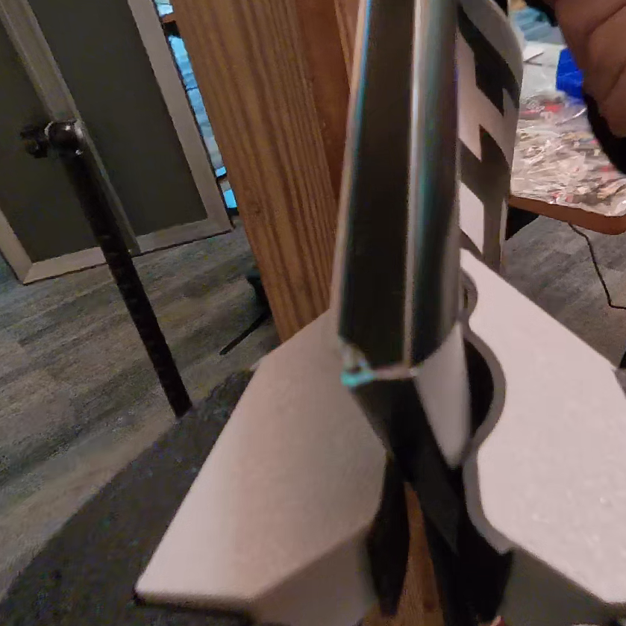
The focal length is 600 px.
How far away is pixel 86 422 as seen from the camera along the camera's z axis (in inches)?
74.86

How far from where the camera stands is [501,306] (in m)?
0.108

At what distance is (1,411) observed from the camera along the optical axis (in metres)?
2.033

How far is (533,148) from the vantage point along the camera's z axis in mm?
1056

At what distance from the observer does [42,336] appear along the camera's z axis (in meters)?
2.330

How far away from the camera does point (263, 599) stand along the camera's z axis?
66 mm

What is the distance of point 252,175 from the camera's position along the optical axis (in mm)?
510
